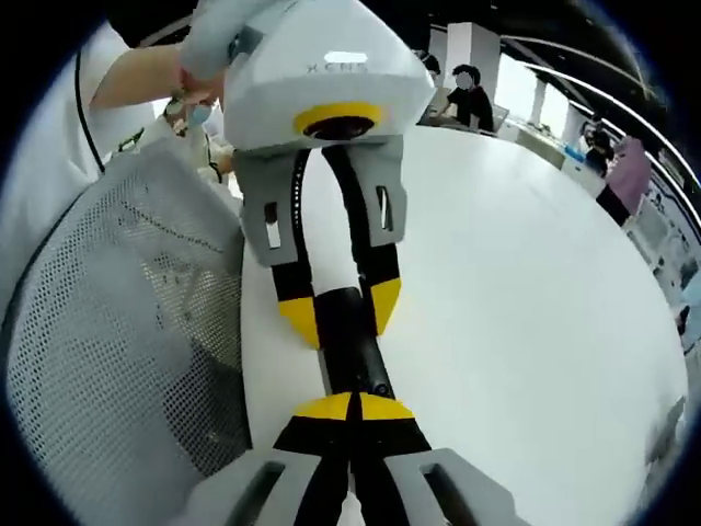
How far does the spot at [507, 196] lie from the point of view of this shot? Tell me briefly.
It's 13.4 inches away.
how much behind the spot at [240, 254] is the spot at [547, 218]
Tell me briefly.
The spot at [547, 218] is 2.5 inches farther back.
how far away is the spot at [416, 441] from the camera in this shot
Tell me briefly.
2.5 inches, roughly.
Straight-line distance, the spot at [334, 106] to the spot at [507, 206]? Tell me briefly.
15.2 inches or so.
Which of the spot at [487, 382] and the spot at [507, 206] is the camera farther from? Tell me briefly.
It would be the spot at [507, 206].
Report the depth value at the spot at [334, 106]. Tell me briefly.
I'd say 2.0 inches.
